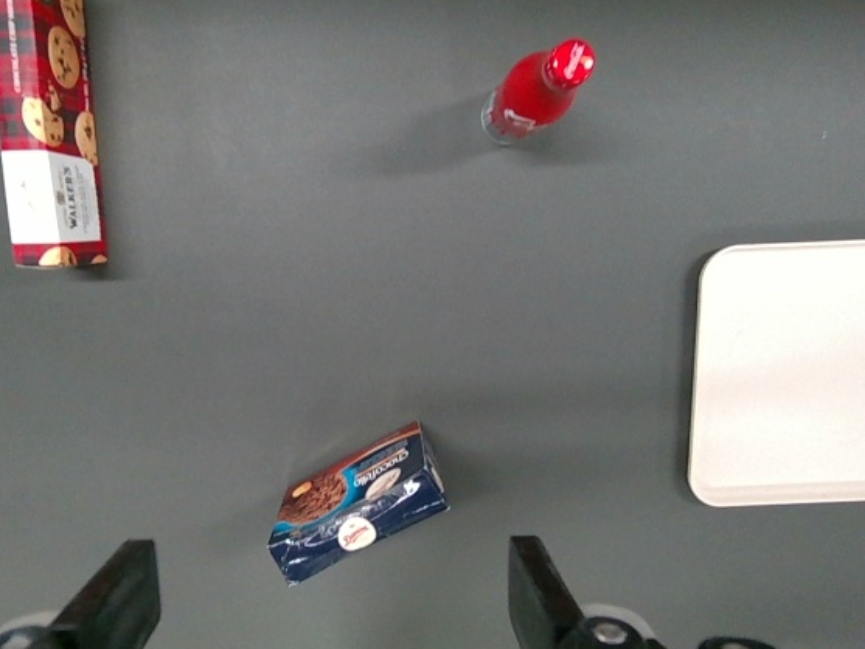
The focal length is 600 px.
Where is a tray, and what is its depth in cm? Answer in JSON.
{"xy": [780, 374], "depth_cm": 59.9}
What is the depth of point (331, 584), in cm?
63.9
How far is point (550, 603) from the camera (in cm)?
11.5
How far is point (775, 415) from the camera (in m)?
0.606
